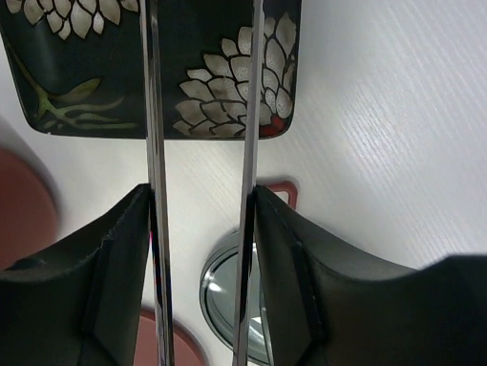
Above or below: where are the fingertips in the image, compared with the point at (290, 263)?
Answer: In the image, the fingertips are above the point at (290, 263).
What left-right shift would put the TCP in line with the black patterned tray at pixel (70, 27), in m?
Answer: About 0.09 m left.
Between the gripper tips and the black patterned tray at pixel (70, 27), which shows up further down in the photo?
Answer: In the photo, the gripper tips appear further down.
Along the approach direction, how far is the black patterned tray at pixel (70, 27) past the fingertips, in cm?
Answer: Around 14 cm to go.
